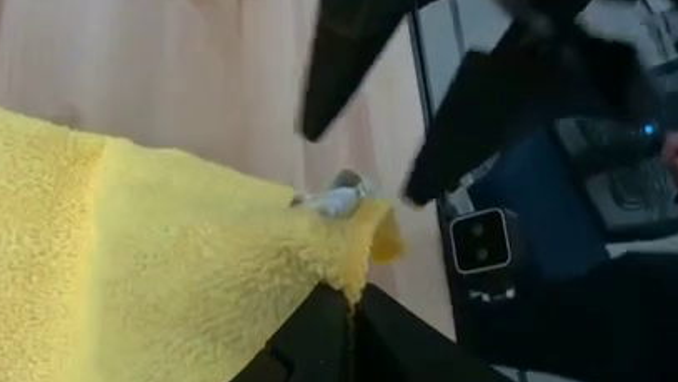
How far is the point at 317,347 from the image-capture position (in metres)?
0.074

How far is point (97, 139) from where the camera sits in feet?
0.805

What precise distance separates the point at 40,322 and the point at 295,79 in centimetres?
21.9

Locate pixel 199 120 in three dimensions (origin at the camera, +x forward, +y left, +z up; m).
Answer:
(0.293, 0.077, 0.038)

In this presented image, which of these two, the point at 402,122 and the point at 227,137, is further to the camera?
the point at 402,122

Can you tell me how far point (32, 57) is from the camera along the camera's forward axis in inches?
9.26

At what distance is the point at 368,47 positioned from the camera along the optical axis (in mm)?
173

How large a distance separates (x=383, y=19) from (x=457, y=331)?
0.965 feet

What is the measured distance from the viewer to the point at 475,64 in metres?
0.224

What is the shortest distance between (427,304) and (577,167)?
4.737 feet

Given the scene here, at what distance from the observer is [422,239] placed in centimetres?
41.0

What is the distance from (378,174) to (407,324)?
0.315 metres

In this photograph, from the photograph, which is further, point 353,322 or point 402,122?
point 402,122

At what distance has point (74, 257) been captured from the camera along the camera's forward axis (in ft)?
0.726

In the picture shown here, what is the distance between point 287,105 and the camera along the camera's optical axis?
1.138 feet

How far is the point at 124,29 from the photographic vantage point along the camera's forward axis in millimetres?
274

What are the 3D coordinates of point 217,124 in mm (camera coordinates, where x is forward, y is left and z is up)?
(301, 69, 37)

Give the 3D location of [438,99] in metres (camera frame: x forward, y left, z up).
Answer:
(0.486, -0.087, 0.080)

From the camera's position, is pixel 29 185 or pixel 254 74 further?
pixel 254 74

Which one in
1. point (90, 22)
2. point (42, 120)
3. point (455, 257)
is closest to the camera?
point (42, 120)

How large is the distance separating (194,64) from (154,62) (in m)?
0.026

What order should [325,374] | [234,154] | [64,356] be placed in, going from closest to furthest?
[325,374] < [64,356] < [234,154]

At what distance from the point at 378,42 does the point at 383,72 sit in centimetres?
27.2
